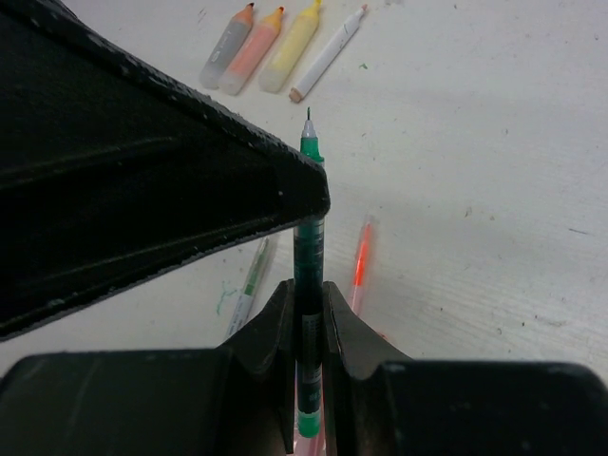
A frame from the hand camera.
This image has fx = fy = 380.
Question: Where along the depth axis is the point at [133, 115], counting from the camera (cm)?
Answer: 6.9 cm

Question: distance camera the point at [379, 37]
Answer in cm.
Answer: 32.3 cm

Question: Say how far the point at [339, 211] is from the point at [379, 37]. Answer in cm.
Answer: 16.5 cm

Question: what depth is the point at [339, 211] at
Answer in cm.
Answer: 28.0 cm

